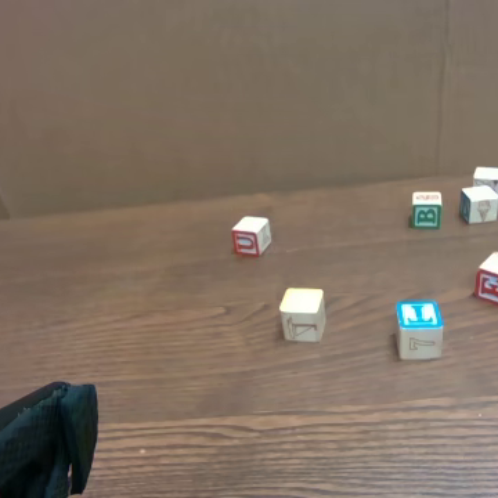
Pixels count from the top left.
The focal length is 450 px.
1. If a spotlight crossed the photo starting at the right edge, would it light the green-faced cube near (428, 199) after or before lighting the centre?
before
2. With y growing downward, would a filter keeping objects whose y is greater than the y of the blue-faced cube near (422, 324) keep the green-faced cube near (428, 199)?
no
3. To touch the green-faced cube near (428, 199), would the camera have to travel farther than the blue-faced cube near (422, 324) is from it?
yes
